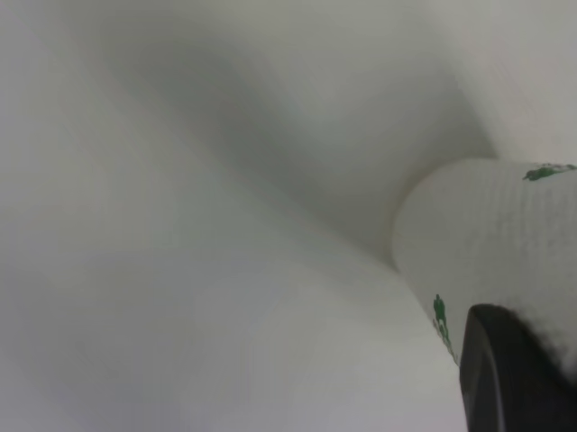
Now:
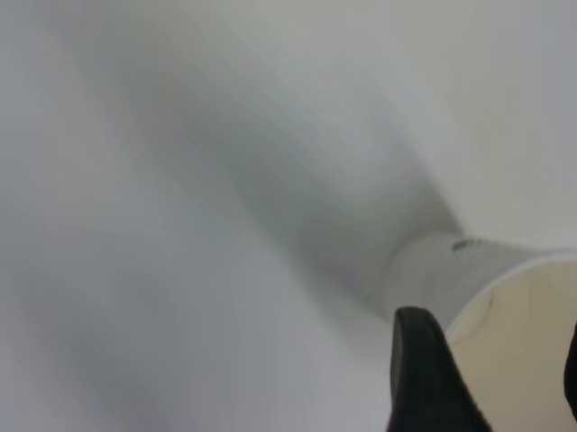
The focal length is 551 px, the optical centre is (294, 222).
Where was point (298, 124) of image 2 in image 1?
[284, 12]
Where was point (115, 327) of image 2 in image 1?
[53, 295]
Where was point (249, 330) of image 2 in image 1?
[229, 294]
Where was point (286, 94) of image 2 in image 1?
out of view
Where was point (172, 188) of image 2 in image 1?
[113, 108]
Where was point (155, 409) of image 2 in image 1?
[114, 394]
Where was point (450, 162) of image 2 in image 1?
[492, 63]
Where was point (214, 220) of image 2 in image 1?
[174, 152]
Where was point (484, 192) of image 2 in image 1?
[536, 103]
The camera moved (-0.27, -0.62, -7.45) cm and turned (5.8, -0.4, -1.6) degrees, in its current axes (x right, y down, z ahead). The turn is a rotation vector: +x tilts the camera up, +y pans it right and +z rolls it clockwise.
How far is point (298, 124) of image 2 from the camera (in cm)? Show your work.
Match in image 1: (284, 12)
Lens distortion: small
With the camera's turn undone = (284, 12) rotated by (-5.8, 0.4, 1.6) degrees = (293, 74)
Disparity in y = 74 - 124 = -50 px
Pixels from centre = 74 - 222 = -148 px
Depth = (focal length * move down - pixels from centre * move ahead) / disparity = (551 * (-0.62) - (-148) * (-7.45)) / (-50) = (-341.62 - 1102.6) / (-50) = -1444.22 / (-50) = 28.9 cm
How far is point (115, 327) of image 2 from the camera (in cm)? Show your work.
Match in image 1: (53, 295)
Lens distortion: small
With the camera's turn undone = (53, 295) rotated by (-5.8, 0.4, 1.6) degrees = (50, 346)
Disparity in x = 50 - 115 = -65 px
Pixels from centre = 50 - 294 = -244 px
Depth = (focal length * move right - pixels from centre * move ahead) / disparity = (551 * (-0.27) - (-244) * (-7.45)) / (-65) = (-148.77 - 1817.8) / (-65) = -1966.57 / (-65) = 30.3 cm
